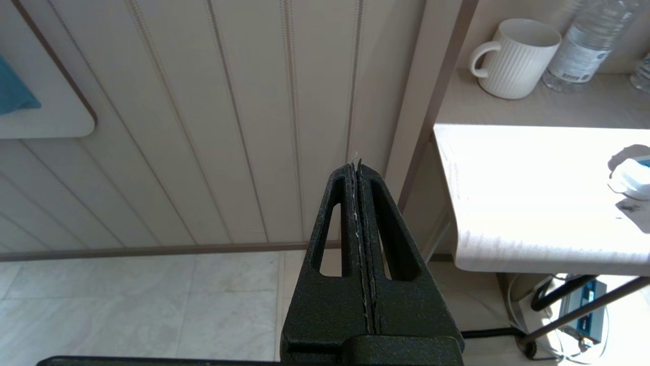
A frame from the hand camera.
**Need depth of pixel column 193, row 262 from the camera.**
~119.9 cm.

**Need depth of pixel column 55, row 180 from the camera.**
~92.5 cm.

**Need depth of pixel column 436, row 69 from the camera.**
~44.6 cm.

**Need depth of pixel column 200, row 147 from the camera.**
~82.8 cm.

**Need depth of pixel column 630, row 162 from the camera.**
~43.5 cm.

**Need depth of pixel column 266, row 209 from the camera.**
~105.8 cm.

